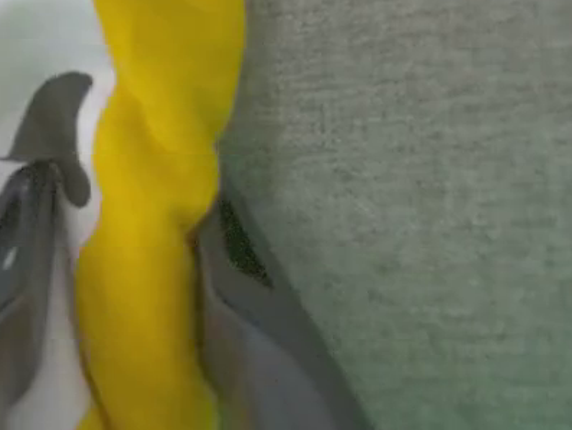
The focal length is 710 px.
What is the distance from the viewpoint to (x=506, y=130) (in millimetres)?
92

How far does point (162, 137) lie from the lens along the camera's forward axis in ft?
0.263

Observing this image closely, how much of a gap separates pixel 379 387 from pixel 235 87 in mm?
40

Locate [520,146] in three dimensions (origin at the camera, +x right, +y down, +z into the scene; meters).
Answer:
(0.027, -0.009, 0.092)

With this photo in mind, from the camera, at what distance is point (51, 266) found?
0.269 ft

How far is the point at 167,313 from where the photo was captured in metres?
0.082

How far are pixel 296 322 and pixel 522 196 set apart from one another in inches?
1.35

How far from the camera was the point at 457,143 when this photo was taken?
0.092 meters

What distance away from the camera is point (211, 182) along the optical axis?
0.084 meters

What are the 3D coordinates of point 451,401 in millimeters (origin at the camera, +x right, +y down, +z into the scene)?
(19, 21, 95)

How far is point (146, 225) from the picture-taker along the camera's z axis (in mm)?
79

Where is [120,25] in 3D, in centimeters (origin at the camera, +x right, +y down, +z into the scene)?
(-1.8, -2.1, 7.6)

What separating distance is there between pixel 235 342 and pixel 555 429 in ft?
0.140

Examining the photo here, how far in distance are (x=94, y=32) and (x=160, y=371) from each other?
0.039m

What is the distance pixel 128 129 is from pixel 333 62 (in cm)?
2.9

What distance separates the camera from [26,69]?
0.259ft

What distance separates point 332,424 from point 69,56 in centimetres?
4.7

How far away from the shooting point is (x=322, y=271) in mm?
94
